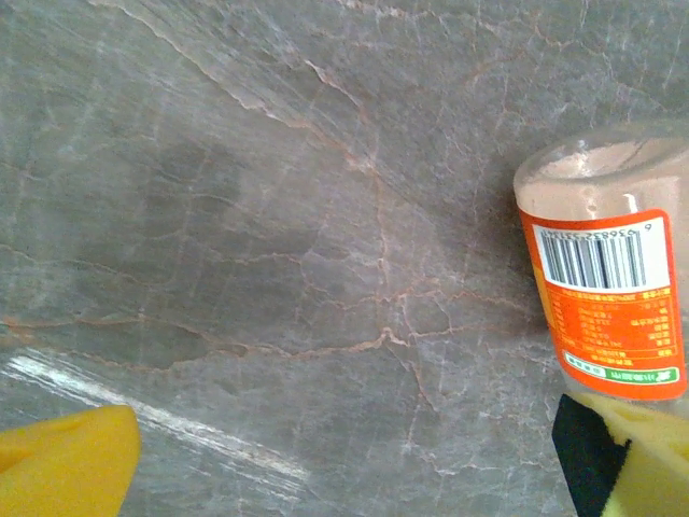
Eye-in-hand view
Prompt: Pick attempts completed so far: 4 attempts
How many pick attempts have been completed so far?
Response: So far, 4 pick attempts have been completed.

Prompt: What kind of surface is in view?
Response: It is a grey, marble-like surface with reddish-brown veins.

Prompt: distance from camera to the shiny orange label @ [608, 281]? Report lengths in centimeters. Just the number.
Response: 13.2

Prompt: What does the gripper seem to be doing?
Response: Probably approaching a container to pick it up

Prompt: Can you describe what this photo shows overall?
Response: A clear container with pale pinkish-brown contents and an orange label with a barcode lies at the right side of a grey, veined surface. Two yellow gripper fingers reach in from the bottom corners, and the one on the right has a black part. A bright streak of reflected light crosses the lower left.

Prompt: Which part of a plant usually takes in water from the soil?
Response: The roots

